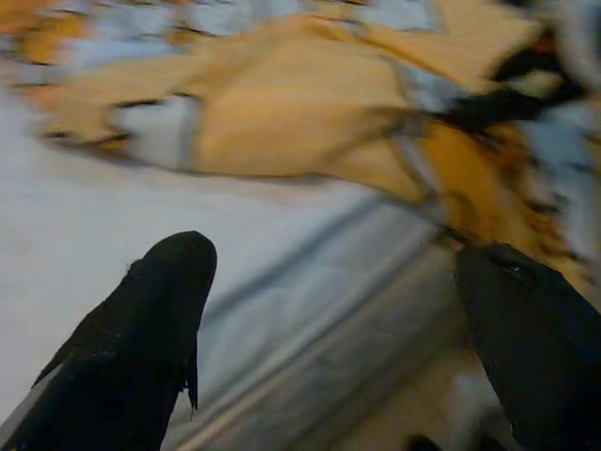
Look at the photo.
- Please report the distance between the lens and the point at (x=403, y=201).
A) 13.3 in
B) 62.4 in
C) 6.2 in
D) 28.8 in
- A) 13.3 in
- what's the real distance the point at (x=415, y=287) to the point at (x=68, y=131)
A) 14.3 in
B) 6.8 in
- A) 14.3 in
- Judging from the image, how far is the point at (x=403, y=201) from the point at (x=264, y=241)?
A) 9.5 in
B) 2.7 in
C) 5.0 in
D) 1.4 in
- C) 5.0 in
